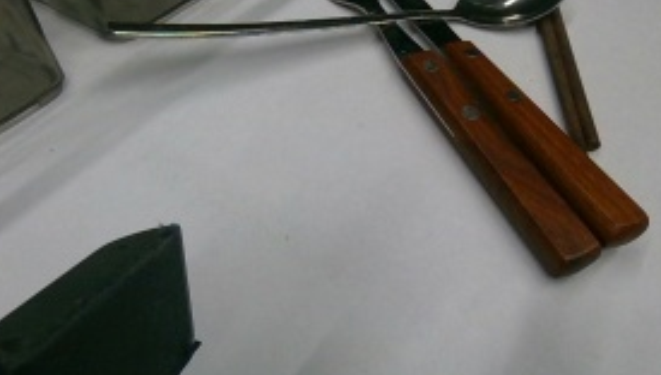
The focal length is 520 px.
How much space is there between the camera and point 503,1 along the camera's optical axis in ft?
0.706

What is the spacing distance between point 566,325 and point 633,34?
0.154 meters

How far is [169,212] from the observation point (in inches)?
6.21

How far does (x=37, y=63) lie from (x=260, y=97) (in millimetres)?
69

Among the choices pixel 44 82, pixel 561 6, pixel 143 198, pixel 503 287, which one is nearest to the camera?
pixel 503 287

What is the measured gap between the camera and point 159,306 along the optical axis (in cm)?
7.9

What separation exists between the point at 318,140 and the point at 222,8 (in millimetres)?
84

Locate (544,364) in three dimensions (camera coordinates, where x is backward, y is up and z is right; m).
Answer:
(-0.126, -0.045, 0.055)

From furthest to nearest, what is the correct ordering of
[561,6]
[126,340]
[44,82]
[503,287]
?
[561,6] → [44,82] → [503,287] → [126,340]

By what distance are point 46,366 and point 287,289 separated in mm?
85

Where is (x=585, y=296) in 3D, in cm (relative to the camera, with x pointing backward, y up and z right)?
(-13.8, -3.1, 7.2)

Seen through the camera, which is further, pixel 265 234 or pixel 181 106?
pixel 181 106

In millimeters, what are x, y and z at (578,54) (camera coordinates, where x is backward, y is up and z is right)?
(-210, 56, 104)

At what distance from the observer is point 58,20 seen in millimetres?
216

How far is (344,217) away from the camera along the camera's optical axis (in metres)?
0.156

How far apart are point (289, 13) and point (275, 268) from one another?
122mm

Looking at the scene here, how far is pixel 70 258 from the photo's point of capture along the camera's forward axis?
0.148 metres

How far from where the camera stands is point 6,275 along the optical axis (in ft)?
0.476

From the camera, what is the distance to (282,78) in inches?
7.72

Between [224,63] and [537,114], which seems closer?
[537,114]

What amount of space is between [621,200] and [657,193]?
0.033 metres

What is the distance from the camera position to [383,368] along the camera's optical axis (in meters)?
0.127

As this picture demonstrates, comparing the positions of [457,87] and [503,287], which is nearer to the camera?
[503,287]
